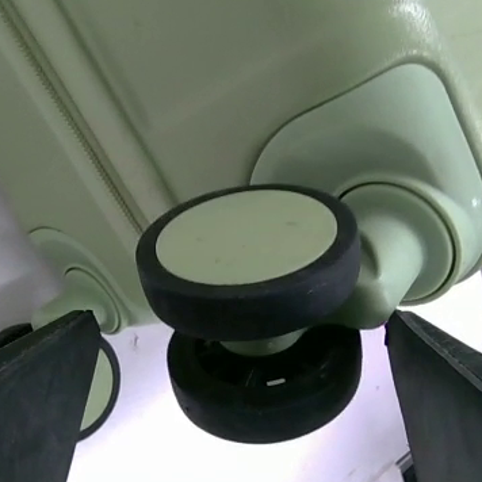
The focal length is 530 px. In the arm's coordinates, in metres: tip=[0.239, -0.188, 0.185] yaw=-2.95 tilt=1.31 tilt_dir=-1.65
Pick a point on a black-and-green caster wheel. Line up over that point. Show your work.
Black-and-green caster wheel: at (248, 257)
Where the gripper would land: (241, 321)
Error right in the picture: about -0.019 m
Error up in the picture: about 0.009 m
Picture right, in the arm's axes = (cos(yaw), sin(yaw)) = (cos(-2.95), sin(-2.95)) = (-0.982, -0.190)
Picture up, in the arm's axes = (-sin(yaw), cos(yaw)) = (0.190, -0.982)
Move = error right * picture right + error up * picture up = -0.019 * (-0.982, -0.190) + 0.009 * (0.190, -0.982) = (0.020, -0.005) m
Target = tip + move = (0.239, -0.188) + (0.020, -0.005) = (0.259, -0.193) m
Distance to move = sqrt(0.020^2 + (-0.005)^2) = 0.021 m
Lined up already (within 0.02 m)? 0.021 >= 0.02, so no
